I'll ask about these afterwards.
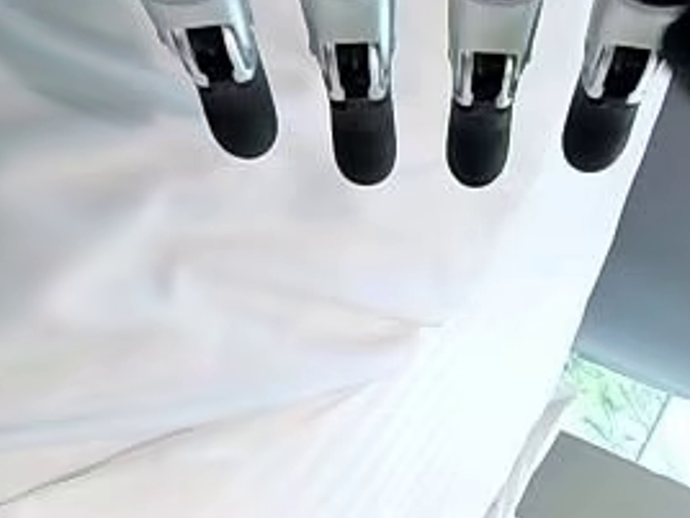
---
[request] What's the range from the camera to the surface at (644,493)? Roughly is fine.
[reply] 1497 mm
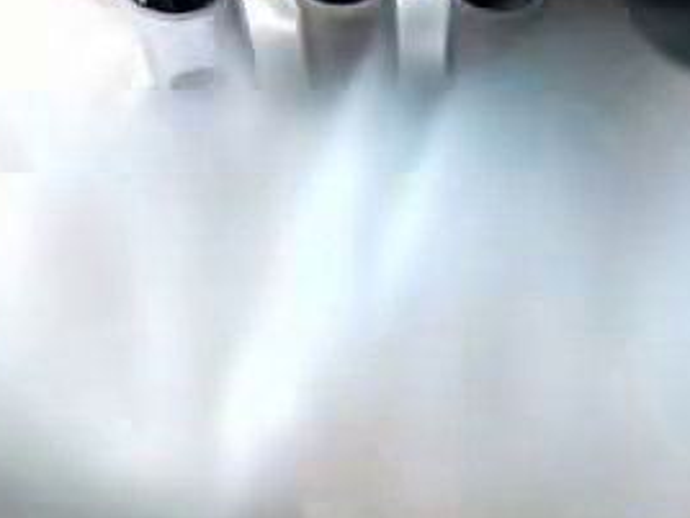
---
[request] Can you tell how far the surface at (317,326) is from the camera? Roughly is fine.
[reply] 144 mm
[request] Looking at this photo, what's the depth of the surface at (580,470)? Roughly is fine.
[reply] 127 mm
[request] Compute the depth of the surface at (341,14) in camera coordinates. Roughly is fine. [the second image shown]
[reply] 140 mm
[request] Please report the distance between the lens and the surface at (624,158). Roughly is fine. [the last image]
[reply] 141 mm
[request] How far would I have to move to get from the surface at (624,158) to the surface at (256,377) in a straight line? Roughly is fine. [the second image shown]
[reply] 77 mm
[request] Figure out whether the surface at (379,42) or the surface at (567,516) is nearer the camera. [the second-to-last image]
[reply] the surface at (379,42)
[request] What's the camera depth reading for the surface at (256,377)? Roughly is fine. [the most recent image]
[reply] 145 mm
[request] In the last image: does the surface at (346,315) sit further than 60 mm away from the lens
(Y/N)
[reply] Y
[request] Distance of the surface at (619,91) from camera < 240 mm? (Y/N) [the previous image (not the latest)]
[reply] Y
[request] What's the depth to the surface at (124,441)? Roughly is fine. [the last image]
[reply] 149 mm
